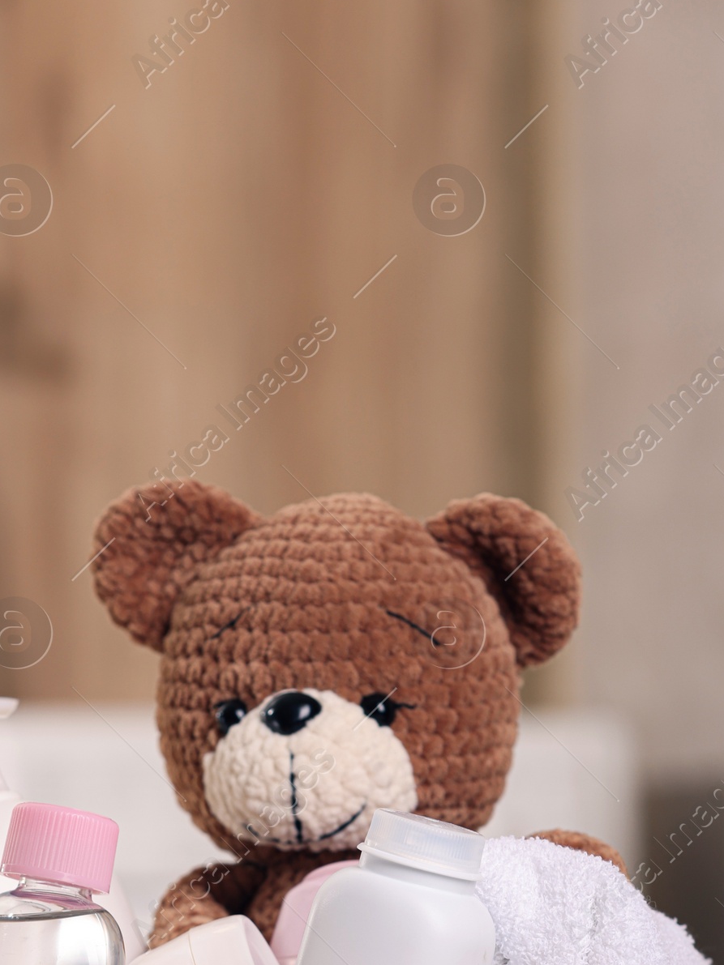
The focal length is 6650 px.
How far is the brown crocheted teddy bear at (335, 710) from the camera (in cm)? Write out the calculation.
Edges: (95, 591), (578, 591)
Real size: about 14.4 cm
Size in pixels = 578 - 95 = 483 px
Depth = focal length * real size / size in pixels = 6650 * 14.4 / 483 = 198.3 cm
